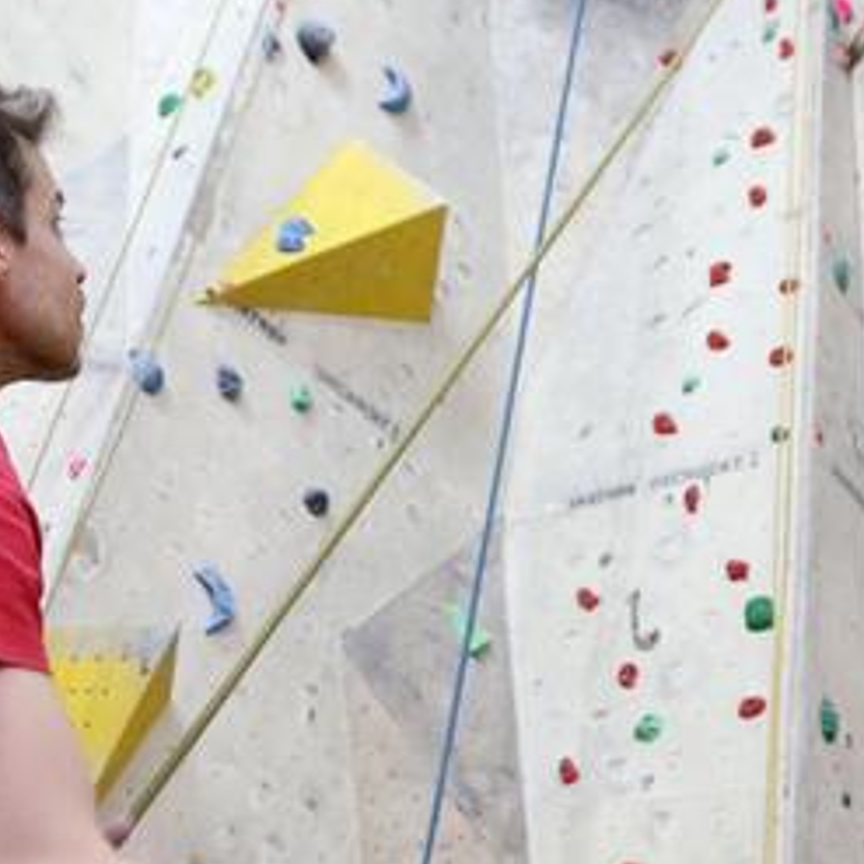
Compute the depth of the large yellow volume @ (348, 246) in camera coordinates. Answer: 3.99 m
